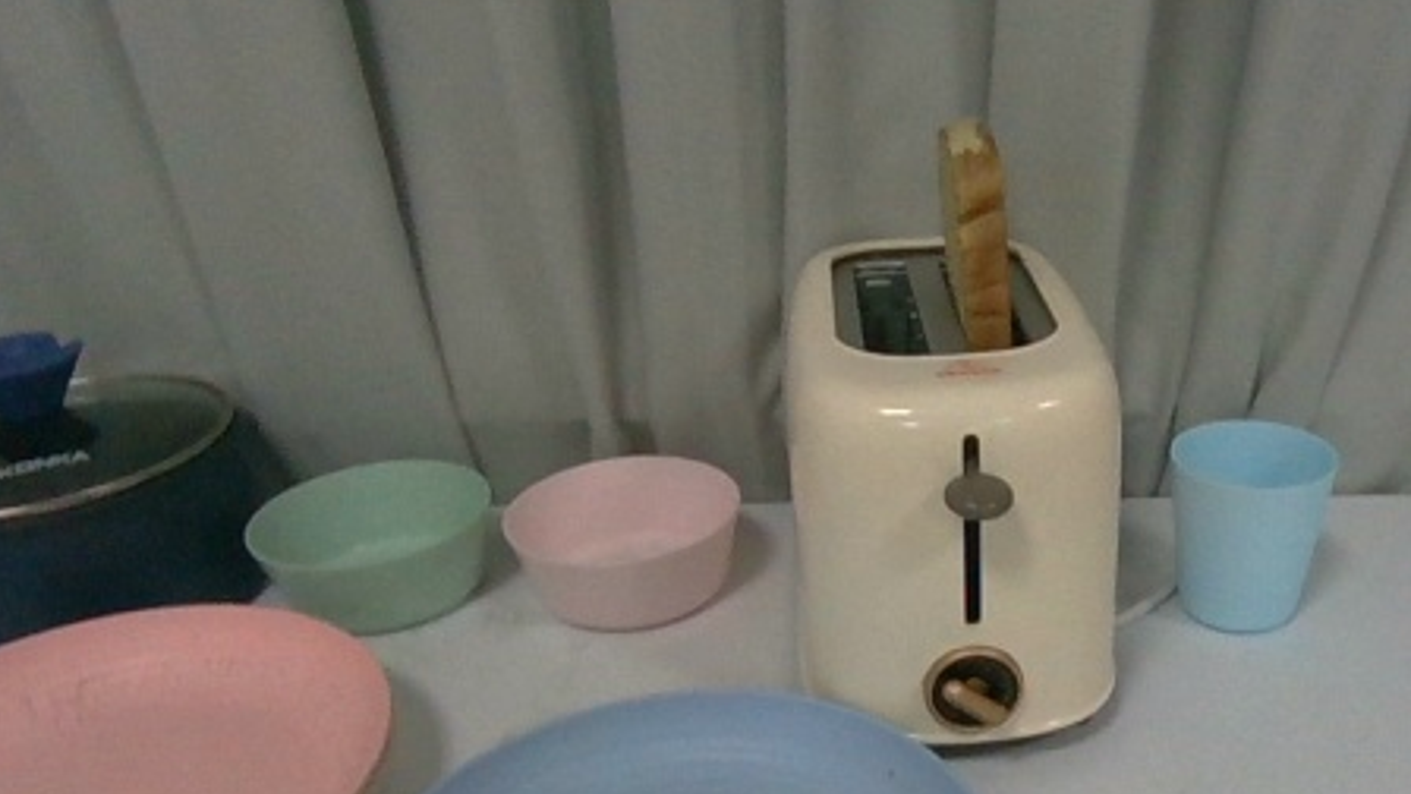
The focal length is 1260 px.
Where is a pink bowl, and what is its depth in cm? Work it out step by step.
Location: (590, 515)
Edges: (511, 543), (732, 543)
Size in pixels = 732 - 511 = 221 px
Real size ≈ 11.5 cm
Depth = focal length × real size / size in pixels = 1260 × 11.5 / 221 = 65.6 cm
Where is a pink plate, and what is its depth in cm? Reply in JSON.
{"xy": [121, 789], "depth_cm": 51.2}
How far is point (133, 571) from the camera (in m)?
0.591
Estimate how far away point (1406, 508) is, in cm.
70.2
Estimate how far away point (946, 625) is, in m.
0.484
